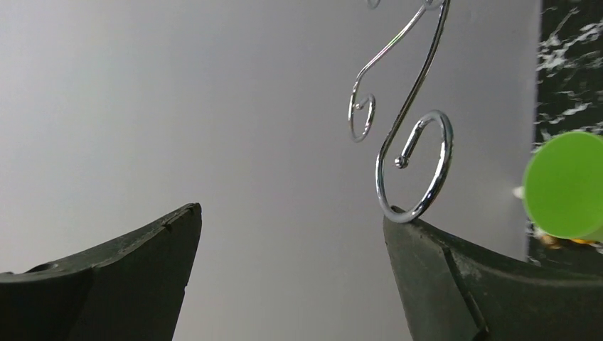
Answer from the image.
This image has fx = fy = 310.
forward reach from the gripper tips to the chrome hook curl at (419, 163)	24 centimetres
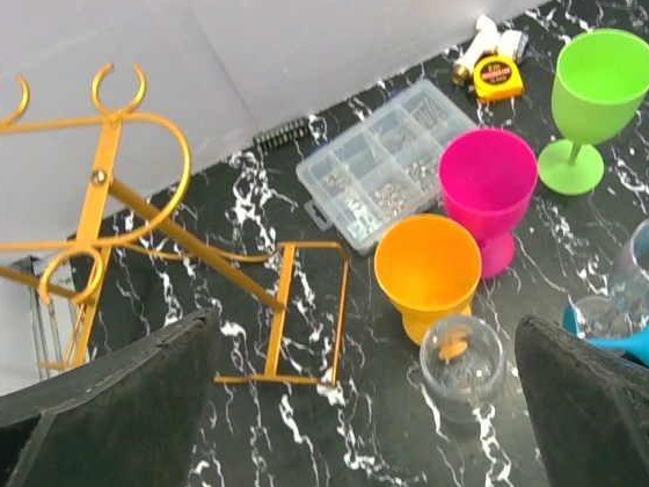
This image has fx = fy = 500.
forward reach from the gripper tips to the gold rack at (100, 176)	12 centimetres
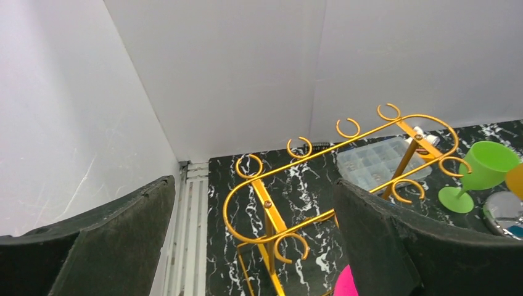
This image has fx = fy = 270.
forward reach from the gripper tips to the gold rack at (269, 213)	6 centimetres
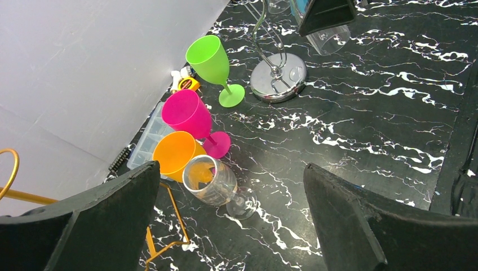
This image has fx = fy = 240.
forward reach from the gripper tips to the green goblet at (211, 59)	36 centimetres
